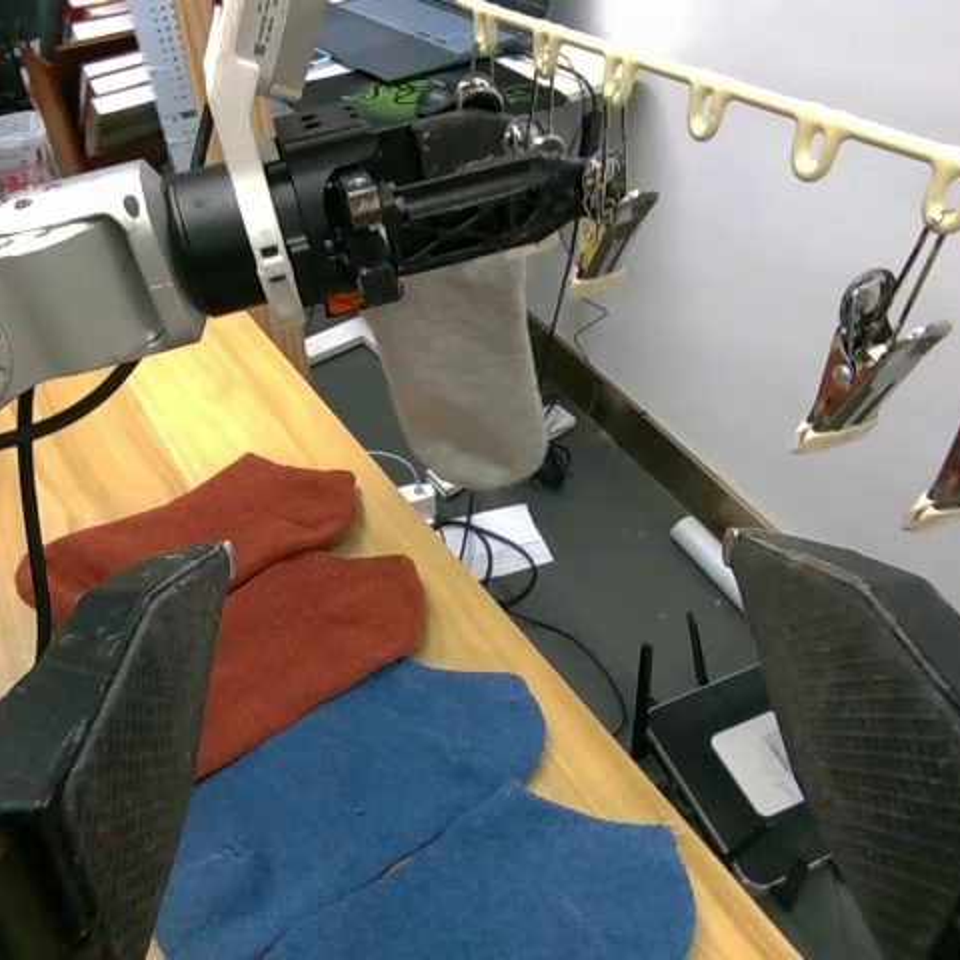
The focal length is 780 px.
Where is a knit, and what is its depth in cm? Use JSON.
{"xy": [305, 821], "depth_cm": 33.7}
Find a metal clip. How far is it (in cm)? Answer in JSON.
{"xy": [875, 355], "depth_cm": 22.6}
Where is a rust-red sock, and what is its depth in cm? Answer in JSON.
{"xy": [319, 621], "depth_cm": 41.5}
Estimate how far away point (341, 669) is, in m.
0.39
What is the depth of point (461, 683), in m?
0.39
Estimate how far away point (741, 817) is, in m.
0.92
